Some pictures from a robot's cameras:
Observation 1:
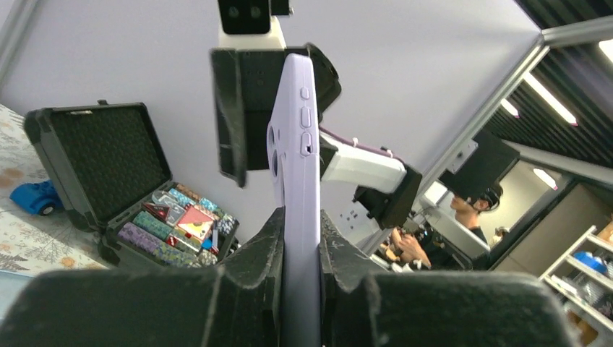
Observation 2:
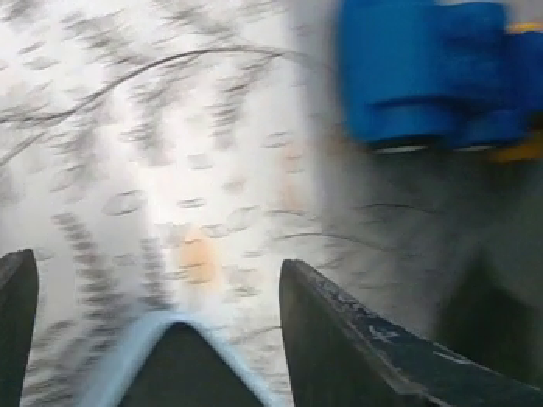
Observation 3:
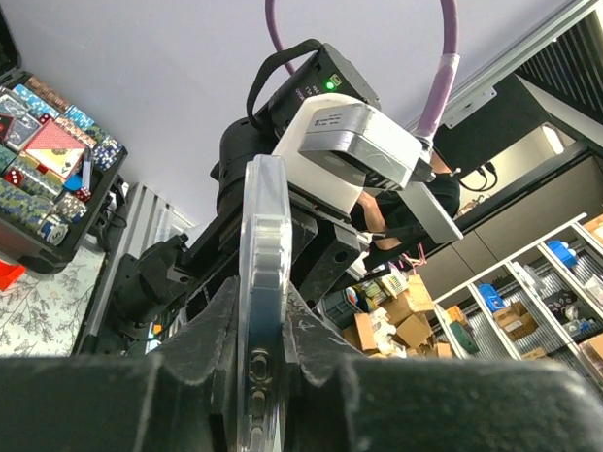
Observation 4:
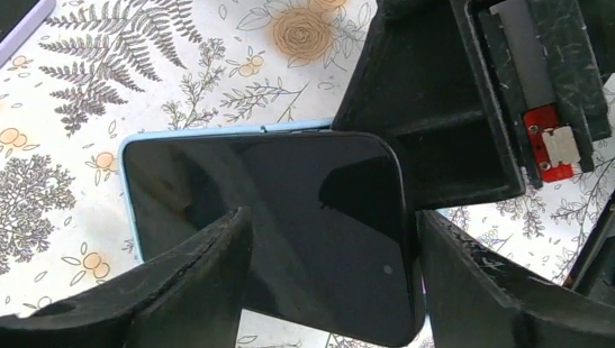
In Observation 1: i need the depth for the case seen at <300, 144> ~0.12 meters
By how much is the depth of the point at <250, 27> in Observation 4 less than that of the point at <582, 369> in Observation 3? 2.90 meters
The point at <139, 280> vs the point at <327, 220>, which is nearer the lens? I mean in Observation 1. The point at <139, 280>
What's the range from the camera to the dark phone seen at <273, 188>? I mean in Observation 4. ~0.17 meters
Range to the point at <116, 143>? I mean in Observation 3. ~0.72 meters
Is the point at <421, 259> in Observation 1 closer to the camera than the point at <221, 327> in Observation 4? No
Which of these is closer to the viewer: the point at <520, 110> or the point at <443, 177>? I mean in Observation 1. The point at <443, 177>
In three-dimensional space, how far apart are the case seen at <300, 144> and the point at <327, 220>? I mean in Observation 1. ~0.03 meters
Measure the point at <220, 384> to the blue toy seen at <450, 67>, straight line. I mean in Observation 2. ~0.13 meters
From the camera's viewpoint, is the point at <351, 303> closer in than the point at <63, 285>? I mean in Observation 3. No
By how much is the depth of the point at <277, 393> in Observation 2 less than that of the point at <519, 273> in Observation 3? 3.80 meters
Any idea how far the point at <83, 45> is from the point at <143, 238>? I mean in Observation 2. ~0.05 meters
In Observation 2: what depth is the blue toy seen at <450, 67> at ~0.23 meters
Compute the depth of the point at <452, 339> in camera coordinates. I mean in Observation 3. ~4.03 meters
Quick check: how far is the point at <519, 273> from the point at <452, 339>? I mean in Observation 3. ~0.86 meters
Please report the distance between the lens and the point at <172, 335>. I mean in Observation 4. ~0.08 meters
